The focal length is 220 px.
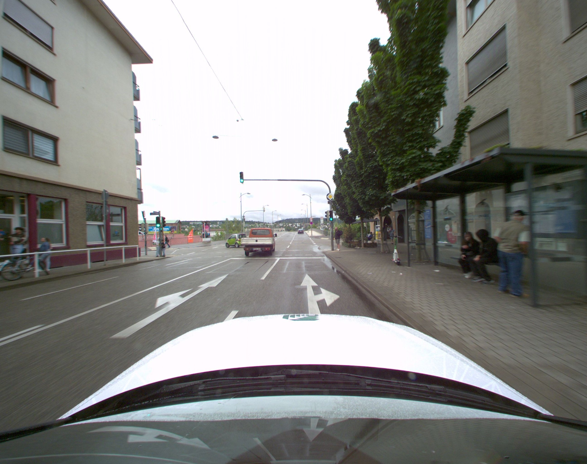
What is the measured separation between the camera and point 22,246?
10.3 meters

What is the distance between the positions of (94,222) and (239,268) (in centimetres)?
1138

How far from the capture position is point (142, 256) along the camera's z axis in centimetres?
1785

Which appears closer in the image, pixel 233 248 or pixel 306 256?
pixel 306 256

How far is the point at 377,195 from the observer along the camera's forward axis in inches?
510

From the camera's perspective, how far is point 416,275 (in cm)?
672

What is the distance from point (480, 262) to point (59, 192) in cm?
1857

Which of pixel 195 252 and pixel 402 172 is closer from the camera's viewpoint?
pixel 402 172

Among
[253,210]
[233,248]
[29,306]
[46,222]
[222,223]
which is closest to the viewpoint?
[29,306]

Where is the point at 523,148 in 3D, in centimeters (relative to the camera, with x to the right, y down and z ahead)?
(404, -145, 394)

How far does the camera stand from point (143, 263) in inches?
549

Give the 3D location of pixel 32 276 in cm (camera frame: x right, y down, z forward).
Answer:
(-1095, 187, 907)

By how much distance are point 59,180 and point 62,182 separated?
172 millimetres

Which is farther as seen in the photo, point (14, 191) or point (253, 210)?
point (253, 210)

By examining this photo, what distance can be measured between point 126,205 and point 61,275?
804cm

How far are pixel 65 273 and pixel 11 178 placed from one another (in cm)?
487

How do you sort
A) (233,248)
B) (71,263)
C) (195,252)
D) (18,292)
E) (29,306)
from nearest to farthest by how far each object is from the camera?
(29,306), (18,292), (71,263), (195,252), (233,248)

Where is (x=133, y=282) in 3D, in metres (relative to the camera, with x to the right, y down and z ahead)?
(-5.49, 1.70, 7.32)

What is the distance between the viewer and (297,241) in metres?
31.8

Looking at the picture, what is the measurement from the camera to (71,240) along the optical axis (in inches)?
484

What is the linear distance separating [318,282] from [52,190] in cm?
1466

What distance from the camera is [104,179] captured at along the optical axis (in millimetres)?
14549

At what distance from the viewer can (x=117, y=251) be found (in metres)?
15.3
